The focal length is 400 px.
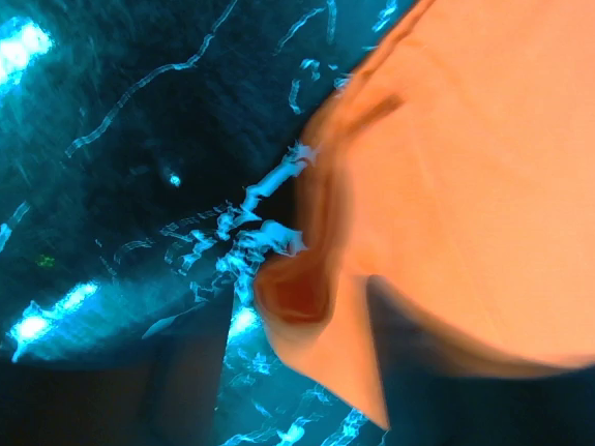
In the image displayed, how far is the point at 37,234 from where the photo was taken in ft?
0.48

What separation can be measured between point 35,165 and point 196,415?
103 mm

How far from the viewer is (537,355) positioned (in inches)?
12.60

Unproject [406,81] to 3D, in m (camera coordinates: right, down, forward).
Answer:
(0.052, -0.067, 0.191)

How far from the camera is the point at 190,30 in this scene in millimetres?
148

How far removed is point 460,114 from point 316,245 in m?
0.10

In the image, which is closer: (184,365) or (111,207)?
(184,365)

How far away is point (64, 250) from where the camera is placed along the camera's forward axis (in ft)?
0.50

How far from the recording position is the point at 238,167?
17.1 cm

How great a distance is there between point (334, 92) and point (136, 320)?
0.13 m

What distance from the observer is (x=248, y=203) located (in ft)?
0.58

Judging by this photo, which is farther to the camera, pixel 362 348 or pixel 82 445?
pixel 362 348

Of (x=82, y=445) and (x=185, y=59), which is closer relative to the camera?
(x=82, y=445)

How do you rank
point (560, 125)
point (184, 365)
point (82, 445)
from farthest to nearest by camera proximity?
point (560, 125), point (184, 365), point (82, 445)

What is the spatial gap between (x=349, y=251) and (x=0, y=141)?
0.15m

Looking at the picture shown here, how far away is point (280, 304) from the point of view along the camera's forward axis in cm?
19.0

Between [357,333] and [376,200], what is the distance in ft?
0.24

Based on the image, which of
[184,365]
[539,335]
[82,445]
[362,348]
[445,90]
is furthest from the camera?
[539,335]

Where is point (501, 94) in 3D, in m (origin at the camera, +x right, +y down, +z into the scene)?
(0.112, -0.071, 0.220)

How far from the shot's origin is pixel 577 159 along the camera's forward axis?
26.6 cm

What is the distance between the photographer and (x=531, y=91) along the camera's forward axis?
229 millimetres

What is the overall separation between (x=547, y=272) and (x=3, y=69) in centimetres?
33.3

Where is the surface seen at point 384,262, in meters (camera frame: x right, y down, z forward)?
(0.048, 0.022, 0.220)
